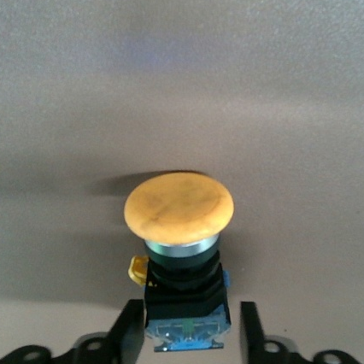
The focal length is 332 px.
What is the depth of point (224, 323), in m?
0.133
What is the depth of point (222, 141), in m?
0.125
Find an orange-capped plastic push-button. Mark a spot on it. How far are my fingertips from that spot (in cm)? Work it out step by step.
Where the fingertips would meet: pixel (191, 331), depth ≈ 16.4 cm
Orange-capped plastic push-button: pixel (179, 207), depth ≈ 11.0 cm
Ahead = object depth - fingertip depth = 11.0 - 16.4 = -5.4 cm
Right of the fingertips ≈ 0.0 cm
Down from the fingertips ≈ -6.2 cm
Total distance = sqrt(ahead^2 + right^2 + down^2) = sqrt((-5.4)^2 + 0.0^2 + (-6.2)^2) = 8.2 cm
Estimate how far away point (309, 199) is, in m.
0.142
